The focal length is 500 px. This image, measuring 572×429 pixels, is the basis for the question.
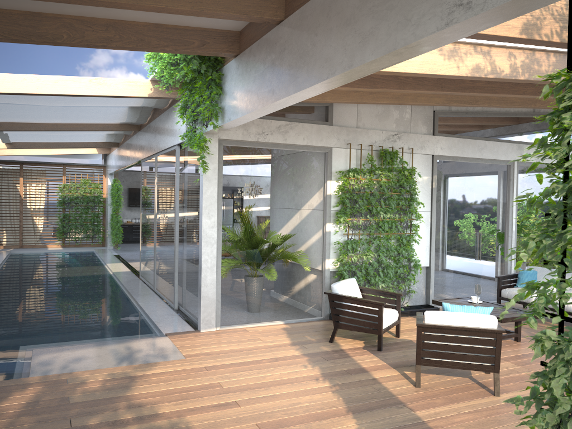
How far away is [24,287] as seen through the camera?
10.3 m

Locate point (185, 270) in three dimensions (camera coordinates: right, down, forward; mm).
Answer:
(-1622, 894, 7968)

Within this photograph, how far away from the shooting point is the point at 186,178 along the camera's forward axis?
7.91m

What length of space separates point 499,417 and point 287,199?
13.4 ft

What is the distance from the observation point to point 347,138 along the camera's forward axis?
7669mm

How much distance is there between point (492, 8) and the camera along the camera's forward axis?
230 centimetres

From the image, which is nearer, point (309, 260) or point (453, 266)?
point (309, 260)

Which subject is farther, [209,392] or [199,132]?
[199,132]

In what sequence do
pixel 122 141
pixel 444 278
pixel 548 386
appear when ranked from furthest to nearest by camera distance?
pixel 122 141 > pixel 444 278 > pixel 548 386

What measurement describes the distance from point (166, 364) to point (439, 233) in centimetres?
526

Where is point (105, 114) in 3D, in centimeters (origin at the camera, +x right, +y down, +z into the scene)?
(-366, -203, 1002)

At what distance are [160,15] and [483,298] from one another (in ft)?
24.0

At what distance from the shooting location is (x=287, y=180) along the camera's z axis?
732 cm

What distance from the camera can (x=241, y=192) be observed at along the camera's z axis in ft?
23.0

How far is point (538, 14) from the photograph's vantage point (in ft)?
14.1

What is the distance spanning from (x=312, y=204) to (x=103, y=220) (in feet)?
44.7

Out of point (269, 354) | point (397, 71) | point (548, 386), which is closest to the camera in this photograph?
point (548, 386)

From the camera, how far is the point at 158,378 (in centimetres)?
498

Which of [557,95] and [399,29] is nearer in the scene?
[557,95]

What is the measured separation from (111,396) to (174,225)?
162 inches

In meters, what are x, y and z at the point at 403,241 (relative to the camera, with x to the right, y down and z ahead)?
(1.88, 0.43, 7.94)

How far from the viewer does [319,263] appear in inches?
299

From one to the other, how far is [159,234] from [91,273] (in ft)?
13.1
